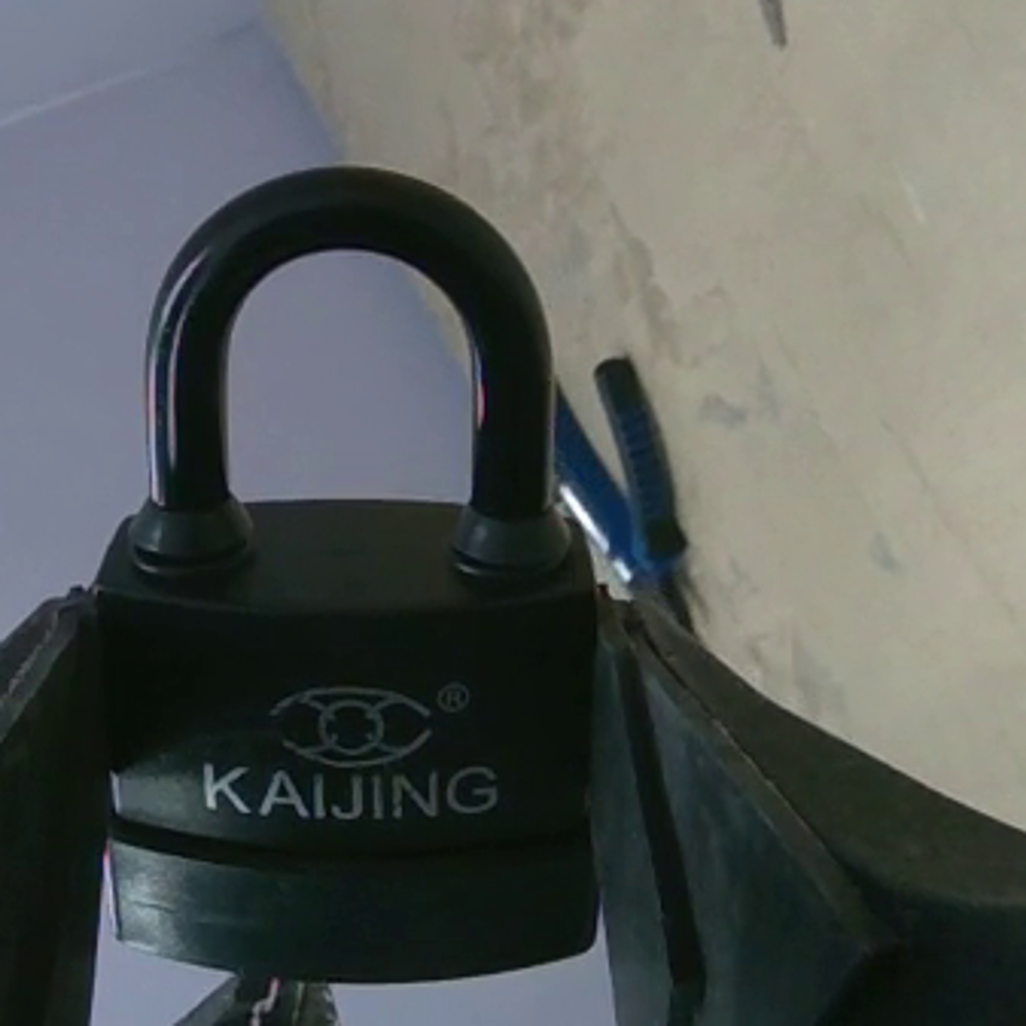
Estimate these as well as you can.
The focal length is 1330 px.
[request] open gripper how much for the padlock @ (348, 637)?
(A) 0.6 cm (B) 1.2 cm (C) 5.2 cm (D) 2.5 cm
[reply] C
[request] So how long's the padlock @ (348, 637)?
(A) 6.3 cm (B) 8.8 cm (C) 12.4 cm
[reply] B
